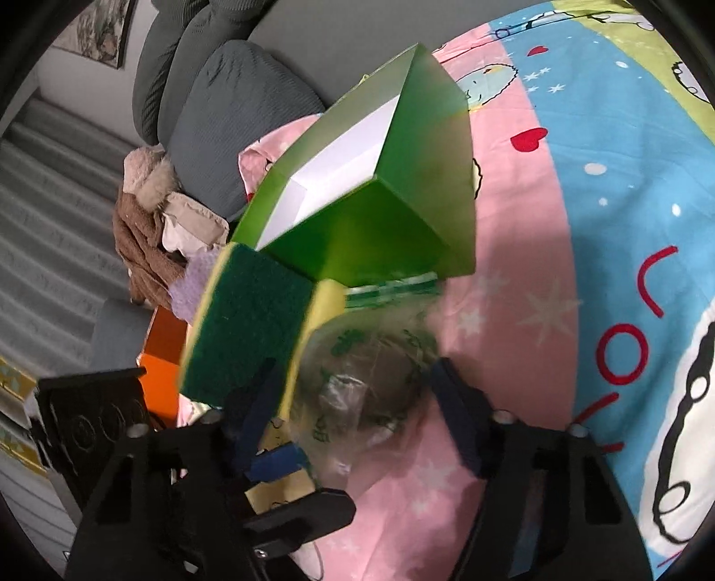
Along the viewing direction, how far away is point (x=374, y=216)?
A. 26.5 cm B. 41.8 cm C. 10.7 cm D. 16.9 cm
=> C
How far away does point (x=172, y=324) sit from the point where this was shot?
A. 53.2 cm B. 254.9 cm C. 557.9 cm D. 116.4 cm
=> A
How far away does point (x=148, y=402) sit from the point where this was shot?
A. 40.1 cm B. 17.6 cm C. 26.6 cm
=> A
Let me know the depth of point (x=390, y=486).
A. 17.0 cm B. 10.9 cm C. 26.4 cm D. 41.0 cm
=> B
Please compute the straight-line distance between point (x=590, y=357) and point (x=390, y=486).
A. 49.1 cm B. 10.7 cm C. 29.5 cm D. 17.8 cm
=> B
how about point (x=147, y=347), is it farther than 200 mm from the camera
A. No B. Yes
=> B
